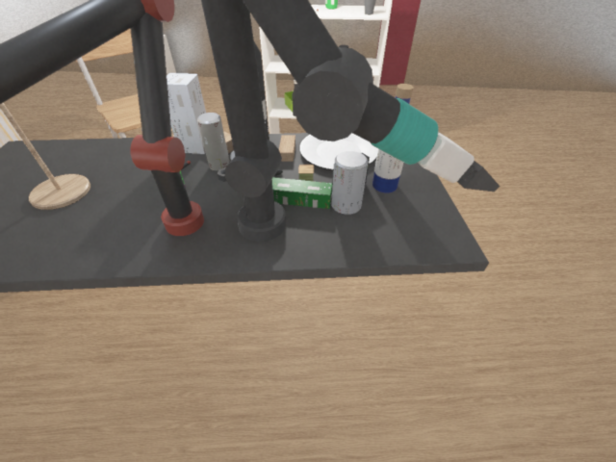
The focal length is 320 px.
- the block at (287, 147) further from lens than the box at (302, 192)
- Yes.
- Tell me how far it is between the box at (302, 192) and the can at (348, 182). (in mm) Roughly is fine. Reply in plain English.
- Going straight from the box at (302, 192) to the can at (348, 182) covers 110 mm.
- Please determine how far apart the block at (287, 147) and point (26, 403) are. (in mm) Roughly is fine. Reply in plain English.
- The Euclidean distance from the block at (287, 147) to point (26, 403) measures 1351 mm.
